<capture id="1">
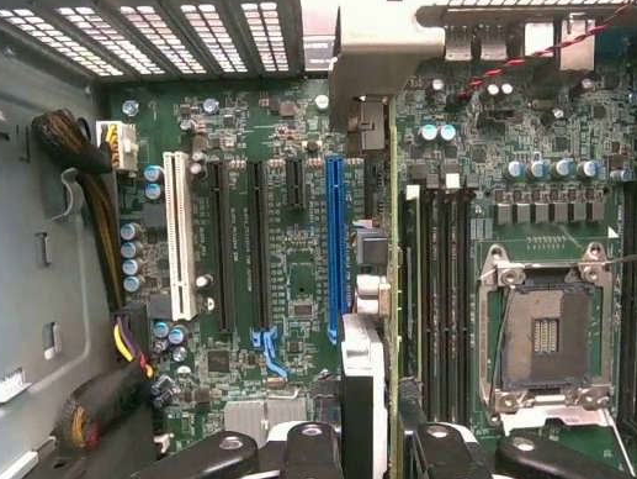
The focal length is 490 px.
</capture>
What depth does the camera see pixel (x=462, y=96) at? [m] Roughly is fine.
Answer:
0.24m
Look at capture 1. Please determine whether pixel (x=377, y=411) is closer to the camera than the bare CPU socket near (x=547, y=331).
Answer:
yes
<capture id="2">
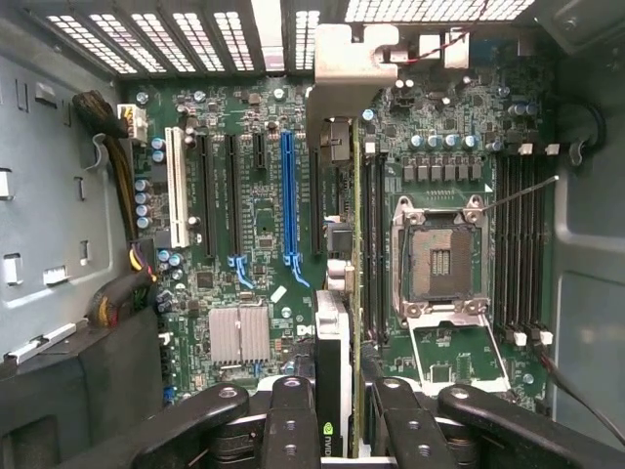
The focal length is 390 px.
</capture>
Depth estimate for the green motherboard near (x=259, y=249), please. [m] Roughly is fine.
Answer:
0.30m
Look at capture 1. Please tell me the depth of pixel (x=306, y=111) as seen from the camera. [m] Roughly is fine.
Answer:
0.26m
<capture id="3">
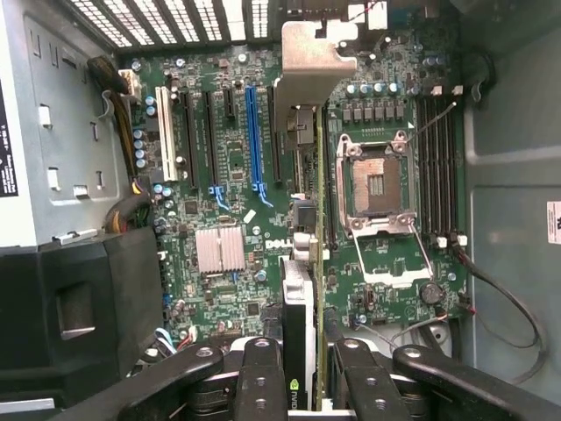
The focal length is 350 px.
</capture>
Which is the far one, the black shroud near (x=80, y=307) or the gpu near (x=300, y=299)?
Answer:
the black shroud
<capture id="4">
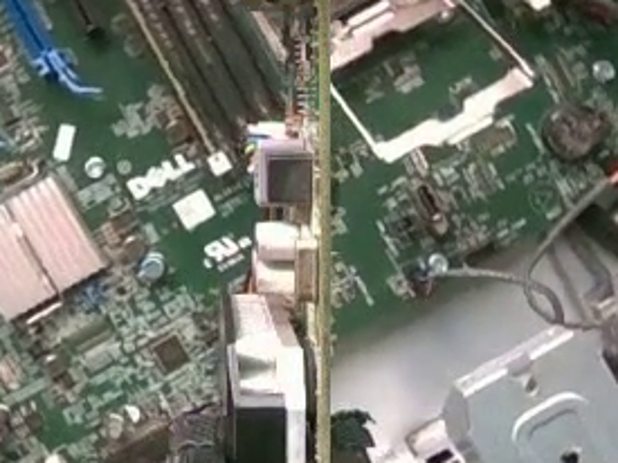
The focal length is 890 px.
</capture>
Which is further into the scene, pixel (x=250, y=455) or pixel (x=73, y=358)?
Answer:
pixel (x=73, y=358)
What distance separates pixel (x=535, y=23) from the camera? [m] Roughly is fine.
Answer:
0.36m
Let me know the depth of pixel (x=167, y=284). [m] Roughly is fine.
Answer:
0.35m
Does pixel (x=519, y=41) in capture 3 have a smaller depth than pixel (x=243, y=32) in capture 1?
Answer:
no
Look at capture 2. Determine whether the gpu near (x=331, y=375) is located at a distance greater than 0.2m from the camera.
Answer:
no
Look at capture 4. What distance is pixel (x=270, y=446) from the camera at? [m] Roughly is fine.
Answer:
0.13m
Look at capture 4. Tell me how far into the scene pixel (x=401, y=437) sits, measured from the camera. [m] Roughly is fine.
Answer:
0.39m
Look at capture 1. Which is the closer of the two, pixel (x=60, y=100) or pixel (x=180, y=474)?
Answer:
pixel (x=180, y=474)
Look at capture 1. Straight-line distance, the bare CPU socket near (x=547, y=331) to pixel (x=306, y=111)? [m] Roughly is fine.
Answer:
0.18m
